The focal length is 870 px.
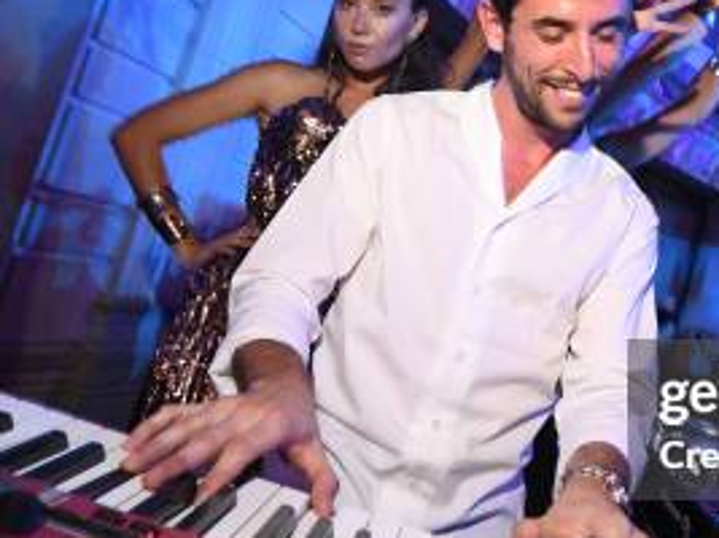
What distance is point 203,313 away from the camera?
9.60 feet

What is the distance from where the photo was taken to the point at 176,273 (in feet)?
18.1

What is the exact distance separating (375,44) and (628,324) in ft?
5.06

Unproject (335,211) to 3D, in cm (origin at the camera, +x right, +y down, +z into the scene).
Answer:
(-4, -11, 170)

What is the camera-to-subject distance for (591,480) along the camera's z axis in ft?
4.48

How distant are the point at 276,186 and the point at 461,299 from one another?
1.26 meters

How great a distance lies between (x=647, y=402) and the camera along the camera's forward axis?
2.52m

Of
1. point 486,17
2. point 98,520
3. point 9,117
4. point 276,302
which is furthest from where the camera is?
point 9,117

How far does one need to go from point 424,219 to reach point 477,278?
0.16 metres

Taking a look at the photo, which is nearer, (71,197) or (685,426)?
(685,426)

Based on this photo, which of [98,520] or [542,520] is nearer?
[98,520]

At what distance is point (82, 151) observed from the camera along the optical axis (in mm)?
4465

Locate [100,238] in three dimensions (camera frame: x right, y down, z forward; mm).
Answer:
(-1327, -169, 4800)

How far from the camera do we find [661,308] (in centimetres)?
1464

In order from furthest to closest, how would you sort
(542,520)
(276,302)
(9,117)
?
(9,117) > (276,302) > (542,520)

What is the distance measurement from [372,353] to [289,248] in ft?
0.85

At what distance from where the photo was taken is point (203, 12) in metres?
4.95

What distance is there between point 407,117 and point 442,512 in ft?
2.55

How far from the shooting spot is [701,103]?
2666 millimetres

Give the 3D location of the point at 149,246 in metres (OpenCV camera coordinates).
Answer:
(-1.15, -0.14, 5.12)

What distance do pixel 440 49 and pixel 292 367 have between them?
731 cm

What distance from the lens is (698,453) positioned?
293 centimetres
